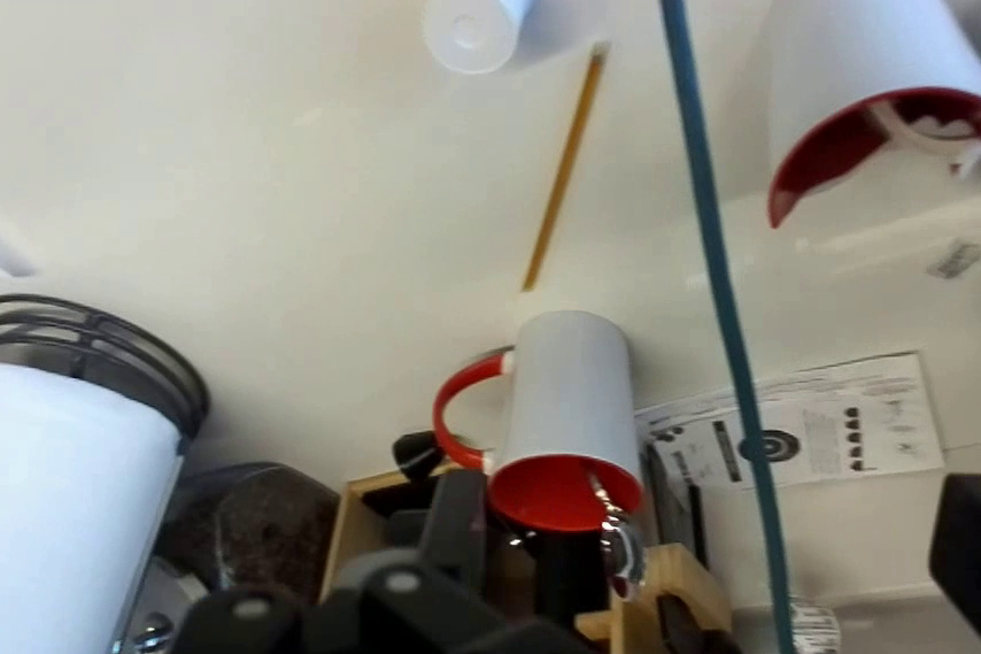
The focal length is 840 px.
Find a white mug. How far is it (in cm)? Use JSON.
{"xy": [570, 415], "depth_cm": 47.5}
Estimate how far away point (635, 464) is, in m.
0.477
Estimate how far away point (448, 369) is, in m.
0.581
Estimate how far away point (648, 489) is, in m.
0.600
